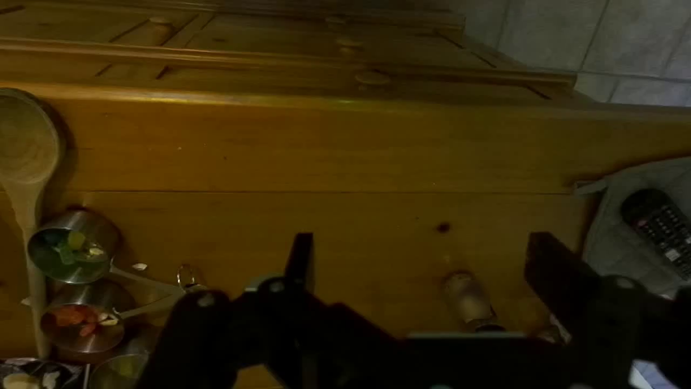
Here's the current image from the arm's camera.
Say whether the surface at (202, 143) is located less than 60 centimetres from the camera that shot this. Yes.
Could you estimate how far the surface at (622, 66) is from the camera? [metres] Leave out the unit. 1.099
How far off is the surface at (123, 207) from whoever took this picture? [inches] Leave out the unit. 13.6
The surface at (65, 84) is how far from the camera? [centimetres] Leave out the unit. 29.1
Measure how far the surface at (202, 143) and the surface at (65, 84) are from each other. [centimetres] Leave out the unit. 10.2
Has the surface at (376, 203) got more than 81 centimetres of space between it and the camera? No.
